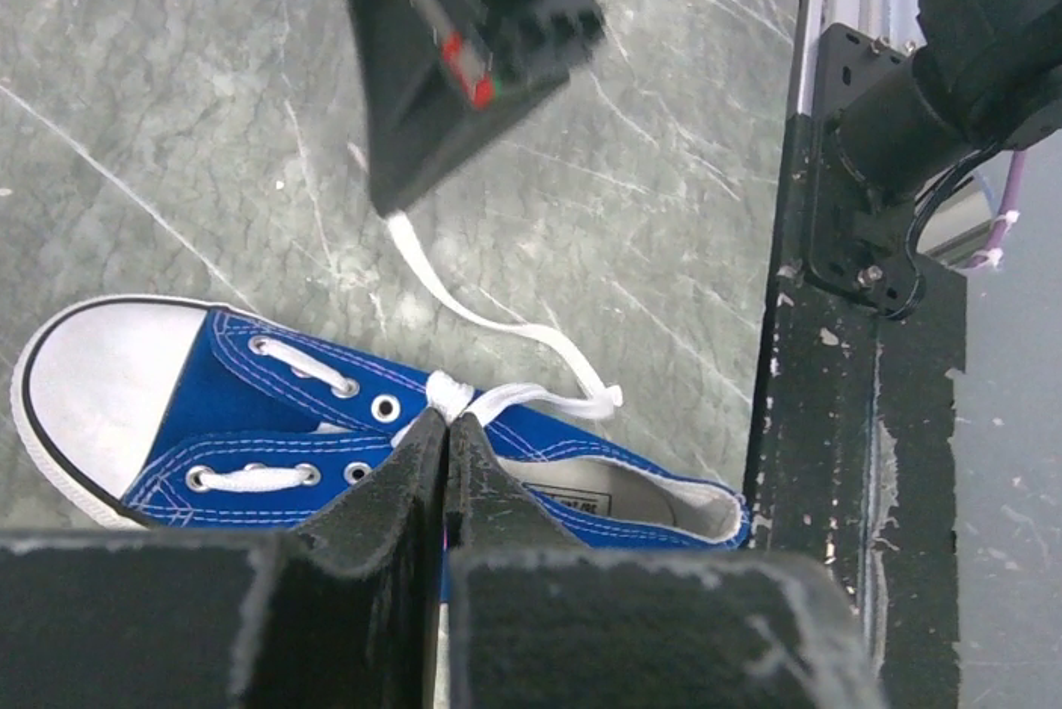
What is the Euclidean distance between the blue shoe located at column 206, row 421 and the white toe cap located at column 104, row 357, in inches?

approx. 1.5 in

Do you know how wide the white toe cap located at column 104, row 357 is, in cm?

approx. 5.0 cm

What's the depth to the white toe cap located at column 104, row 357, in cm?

approx. 21.4 cm

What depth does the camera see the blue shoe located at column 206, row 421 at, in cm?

approx. 21.6 cm

